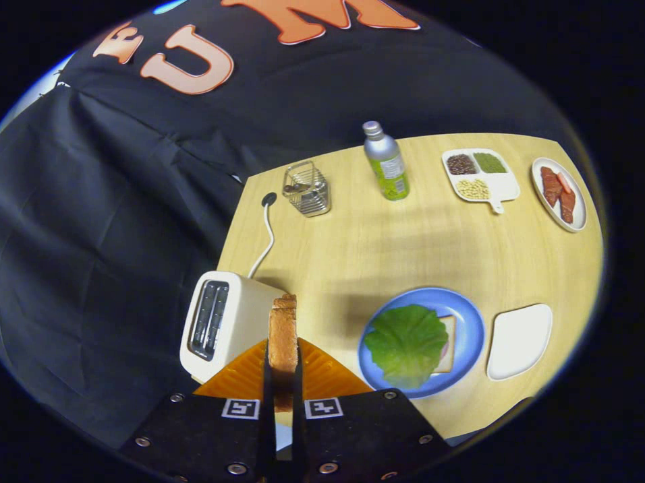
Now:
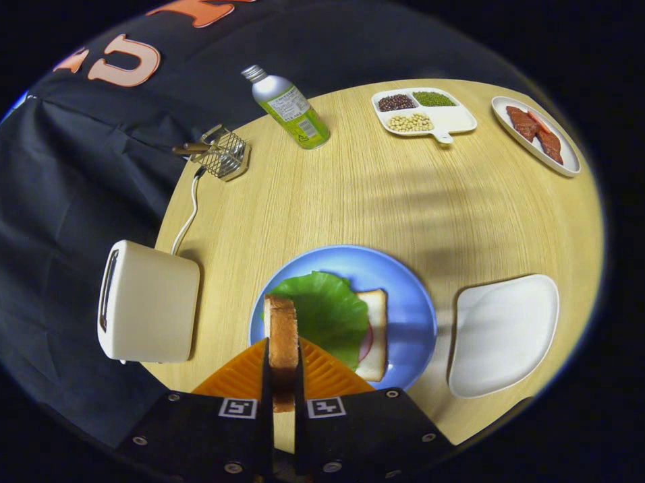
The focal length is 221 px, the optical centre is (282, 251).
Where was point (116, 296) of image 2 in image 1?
[232, 328]
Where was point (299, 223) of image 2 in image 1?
[391, 266]
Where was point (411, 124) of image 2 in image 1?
[474, 190]
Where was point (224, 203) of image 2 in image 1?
[308, 238]
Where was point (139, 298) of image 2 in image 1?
[250, 327]
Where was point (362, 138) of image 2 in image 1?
[436, 197]
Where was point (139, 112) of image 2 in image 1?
[193, 126]
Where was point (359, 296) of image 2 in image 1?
[440, 320]
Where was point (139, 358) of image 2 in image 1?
hidden
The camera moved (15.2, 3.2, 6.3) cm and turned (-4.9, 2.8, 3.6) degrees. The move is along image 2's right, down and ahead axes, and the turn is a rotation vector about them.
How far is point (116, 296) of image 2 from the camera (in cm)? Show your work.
Same point in image 1: (232, 328)
Lens distortion: too large to triangulate
Depth by eye ≈ 23.9 cm
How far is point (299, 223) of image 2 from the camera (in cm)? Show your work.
Same point in image 1: (391, 266)
Lens distortion: too large to triangulate
Depth by eye ≈ 30.6 cm
